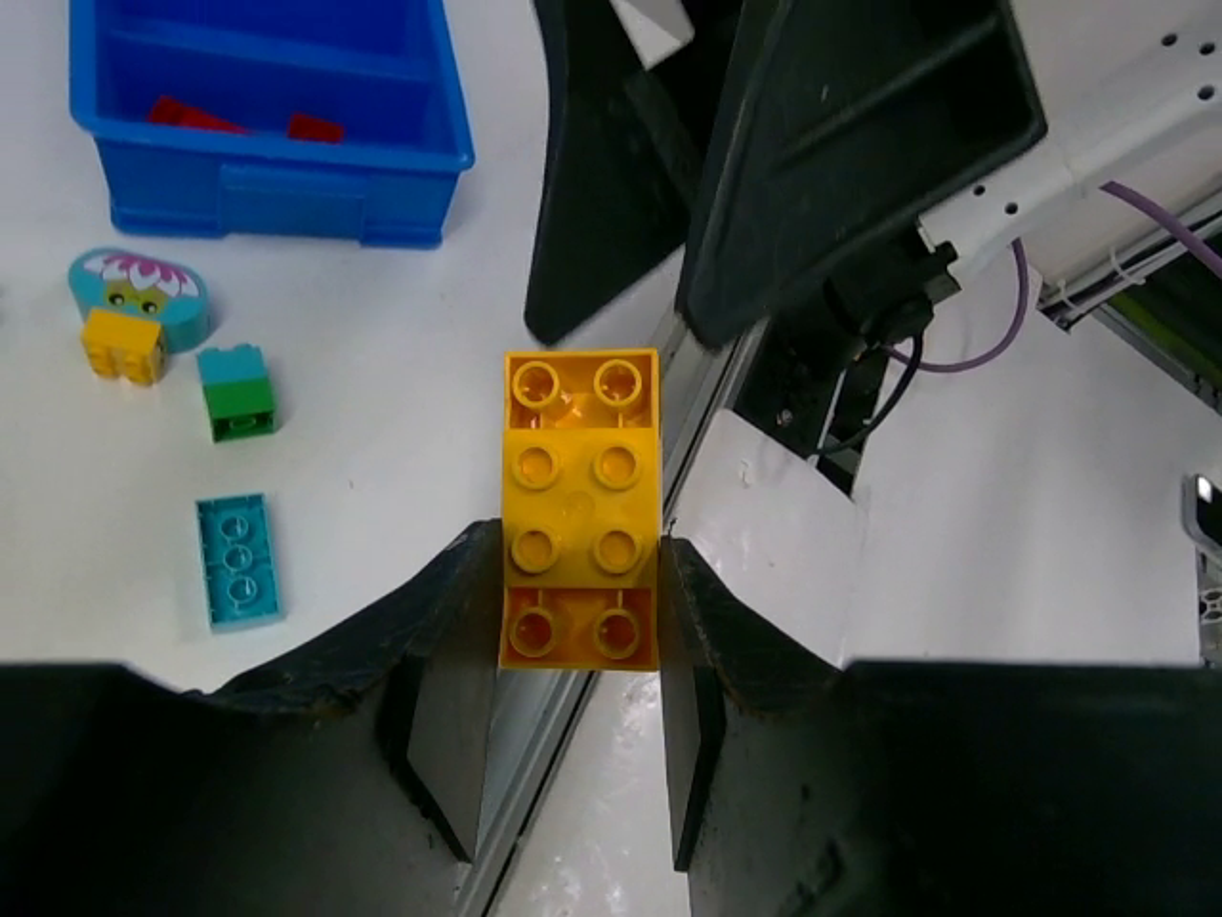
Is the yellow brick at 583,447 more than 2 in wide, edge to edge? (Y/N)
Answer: N
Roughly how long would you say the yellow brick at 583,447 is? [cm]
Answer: around 6.2 cm
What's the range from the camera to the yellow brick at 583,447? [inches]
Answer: The depth is 5.8 in.
